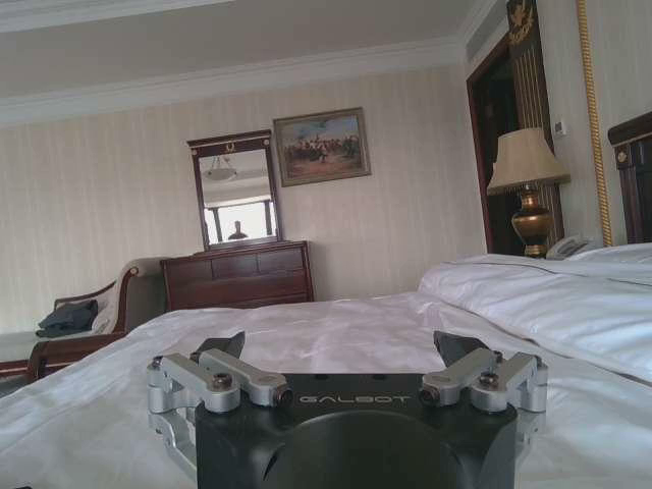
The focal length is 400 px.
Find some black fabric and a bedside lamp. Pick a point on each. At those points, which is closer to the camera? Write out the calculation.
Black fabric: at (71, 318), depth ~ 304.1 cm
Bedside lamp: at (526, 165), depth ~ 214.6 cm
Comparison: 214.6 < 304.1
Closer: bedside lamp
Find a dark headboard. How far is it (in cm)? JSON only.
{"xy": [630, 138], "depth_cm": 167.6}
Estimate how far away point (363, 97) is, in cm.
354.8
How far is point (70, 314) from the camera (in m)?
3.056
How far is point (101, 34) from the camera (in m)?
2.759
